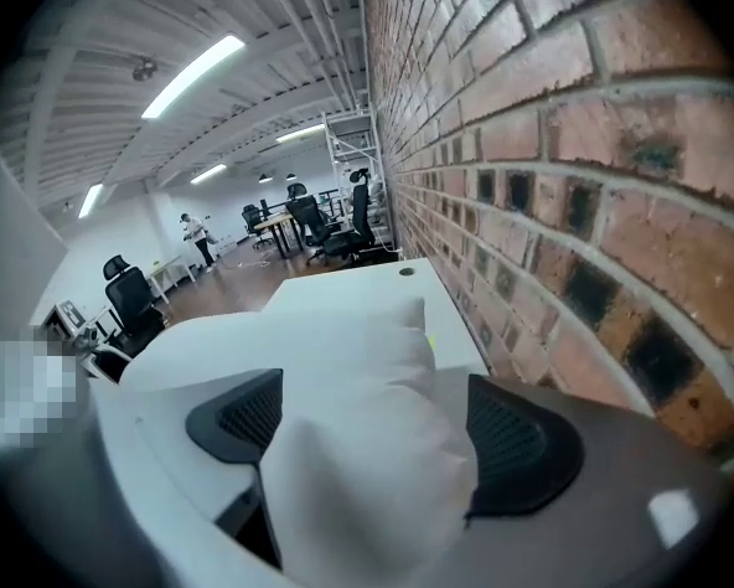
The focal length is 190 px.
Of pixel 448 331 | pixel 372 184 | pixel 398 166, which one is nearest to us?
pixel 448 331

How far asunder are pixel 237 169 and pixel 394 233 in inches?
197.14

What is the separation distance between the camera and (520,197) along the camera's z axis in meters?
0.154

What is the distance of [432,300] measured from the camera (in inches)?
18.88

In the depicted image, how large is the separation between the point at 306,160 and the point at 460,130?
5265 mm

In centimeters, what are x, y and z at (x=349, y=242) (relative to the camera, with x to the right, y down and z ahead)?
(-19.4, -54.8, 194.5)

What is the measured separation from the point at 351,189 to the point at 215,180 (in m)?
4.897

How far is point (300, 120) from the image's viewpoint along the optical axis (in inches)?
116.09

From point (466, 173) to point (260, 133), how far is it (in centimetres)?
499.1

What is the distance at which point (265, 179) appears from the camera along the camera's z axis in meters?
4.188

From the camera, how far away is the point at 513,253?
19.0 centimetres

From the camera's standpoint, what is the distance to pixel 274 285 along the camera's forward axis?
2510 mm

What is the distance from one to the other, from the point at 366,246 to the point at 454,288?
1677 millimetres

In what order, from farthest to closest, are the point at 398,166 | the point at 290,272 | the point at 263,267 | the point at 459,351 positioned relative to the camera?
the point at 263,267
the point at 290,272
the point at 398,166
the point at 459,351

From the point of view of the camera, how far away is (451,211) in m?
0.364

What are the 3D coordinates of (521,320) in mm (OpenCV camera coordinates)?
(191, 36, 192)

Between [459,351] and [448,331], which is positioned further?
[448,331]

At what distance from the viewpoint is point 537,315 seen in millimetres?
161

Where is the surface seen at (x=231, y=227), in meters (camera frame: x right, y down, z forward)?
(-4.110, -1.946, 4.769)

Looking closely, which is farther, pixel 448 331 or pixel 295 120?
pixel 295 120

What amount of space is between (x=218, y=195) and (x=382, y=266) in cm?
623.4

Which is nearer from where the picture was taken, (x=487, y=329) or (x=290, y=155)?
(x=487, y=329)

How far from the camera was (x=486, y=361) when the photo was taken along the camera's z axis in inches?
11.79
